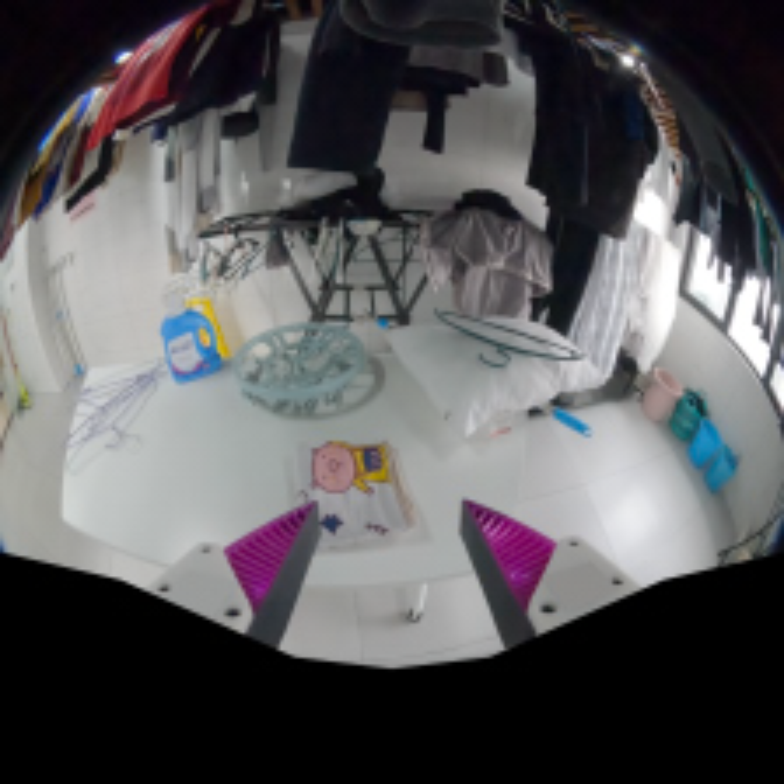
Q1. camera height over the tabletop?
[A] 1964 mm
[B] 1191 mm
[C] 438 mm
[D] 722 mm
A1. [C] 438 mm

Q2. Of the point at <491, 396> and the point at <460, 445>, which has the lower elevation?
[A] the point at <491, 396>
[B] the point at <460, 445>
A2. [B] the point at <460, 445>

